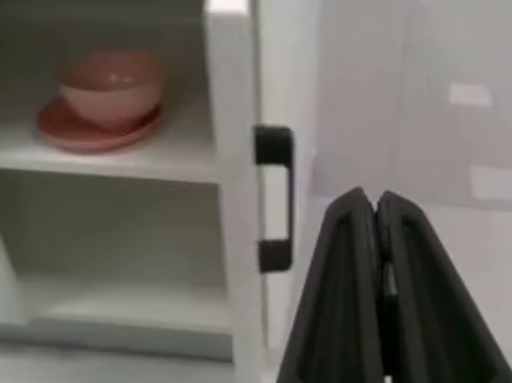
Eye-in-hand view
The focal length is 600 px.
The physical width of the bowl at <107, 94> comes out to 123 mm.
